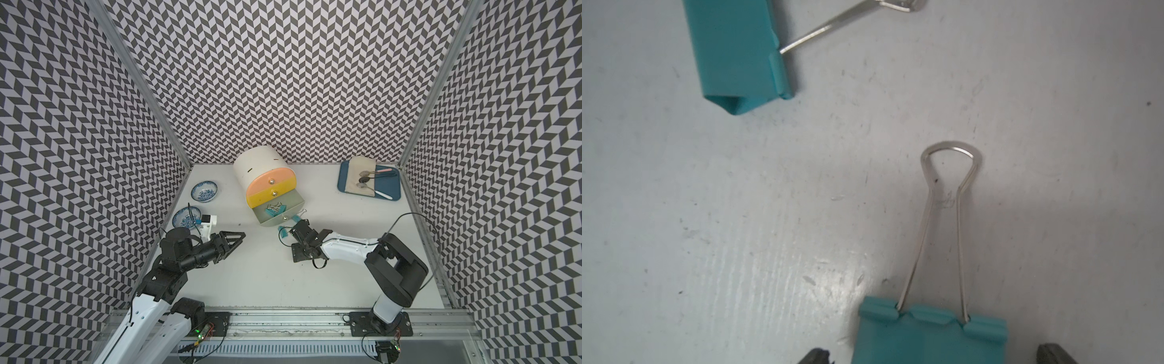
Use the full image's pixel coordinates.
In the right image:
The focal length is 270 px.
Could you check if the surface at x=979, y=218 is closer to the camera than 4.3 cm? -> No.
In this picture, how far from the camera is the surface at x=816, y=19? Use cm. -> Maybe 9.9 cm.
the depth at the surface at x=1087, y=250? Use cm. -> Approximately 7.6 cm.
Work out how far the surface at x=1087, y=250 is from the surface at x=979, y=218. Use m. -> Best guess: 0.035 m.
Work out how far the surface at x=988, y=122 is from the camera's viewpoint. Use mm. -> Roughly 84 mm.
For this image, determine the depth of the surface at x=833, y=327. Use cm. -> I'd say 10.2 cm.
